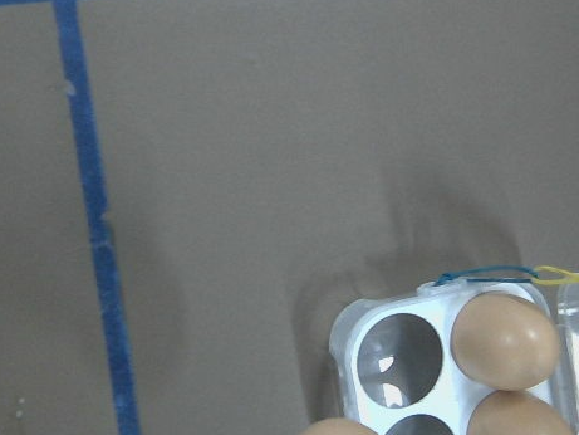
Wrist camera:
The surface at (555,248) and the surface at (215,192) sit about 7.3in from each other.
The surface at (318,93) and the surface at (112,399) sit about 6.7in from each other.
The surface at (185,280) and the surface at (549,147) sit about 8.1in from each other.
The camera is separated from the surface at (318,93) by 11.2in.
